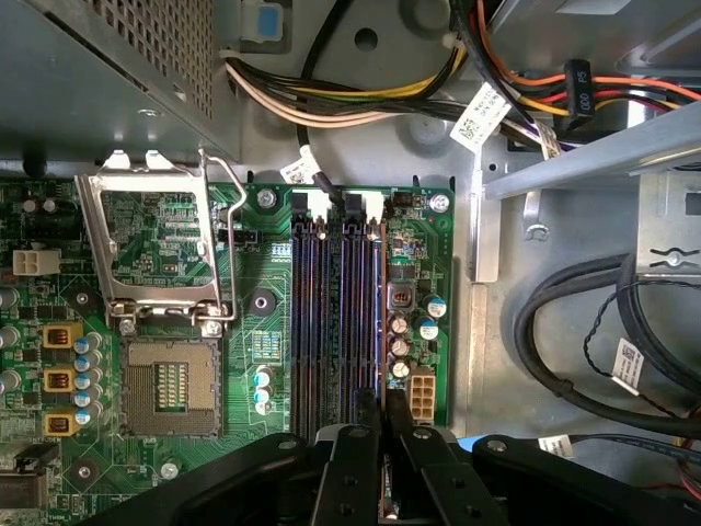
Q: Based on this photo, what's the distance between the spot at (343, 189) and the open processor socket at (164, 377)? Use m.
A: 0.109
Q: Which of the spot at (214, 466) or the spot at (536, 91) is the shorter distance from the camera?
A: spot at (214, 466)
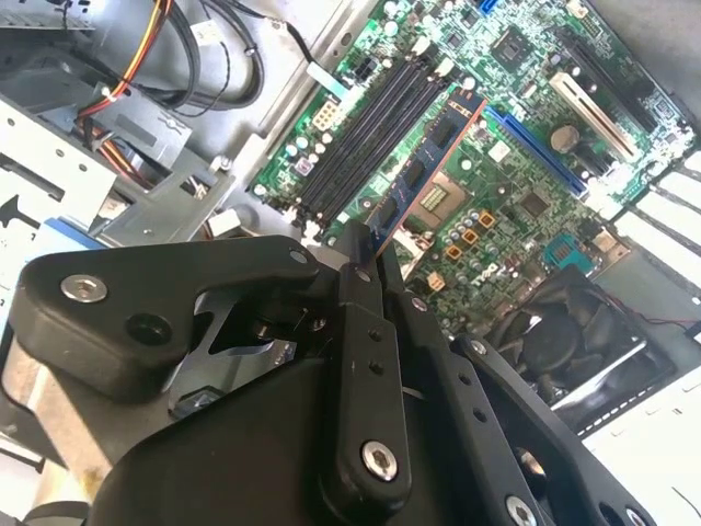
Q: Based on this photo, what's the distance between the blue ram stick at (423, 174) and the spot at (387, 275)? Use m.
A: 0.038
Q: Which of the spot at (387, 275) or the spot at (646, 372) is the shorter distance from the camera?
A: spot at (387, 275)
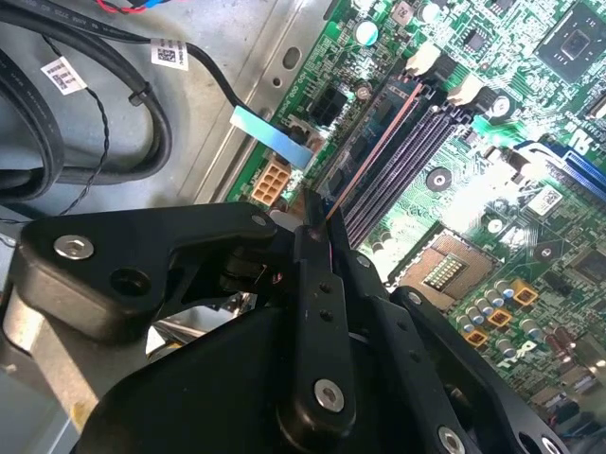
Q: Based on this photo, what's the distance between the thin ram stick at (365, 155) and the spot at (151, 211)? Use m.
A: 0.101
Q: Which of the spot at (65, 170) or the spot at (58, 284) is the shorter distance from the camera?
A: spot at (58, 284)
